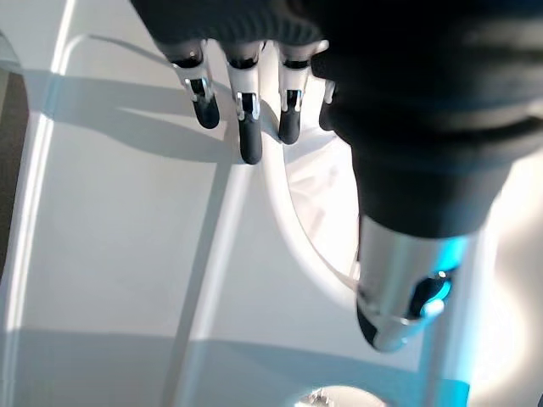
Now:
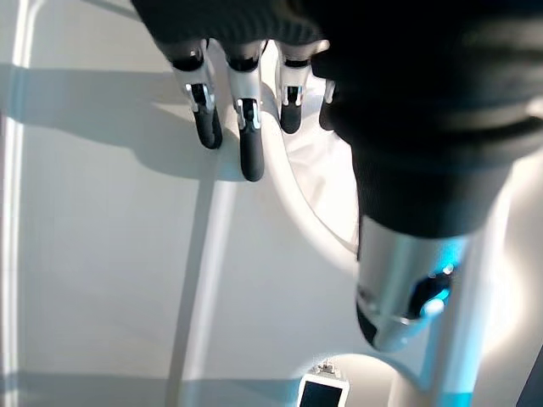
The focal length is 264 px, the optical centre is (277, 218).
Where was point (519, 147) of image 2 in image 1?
on the gripper
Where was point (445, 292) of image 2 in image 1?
on the gripper
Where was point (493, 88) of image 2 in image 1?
on the gripper
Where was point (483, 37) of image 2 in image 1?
on the gripper
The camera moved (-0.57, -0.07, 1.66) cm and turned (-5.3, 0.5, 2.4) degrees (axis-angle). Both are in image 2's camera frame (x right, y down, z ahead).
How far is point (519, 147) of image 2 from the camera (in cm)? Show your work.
In image 1: it moves with the camera, so can't triangulate
Depth by eye ≈ 5.2 cm
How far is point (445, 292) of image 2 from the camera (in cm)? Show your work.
In image 1: it moves with the camera, so can't triangulate
Depth by eye ≈ 8.1 cm
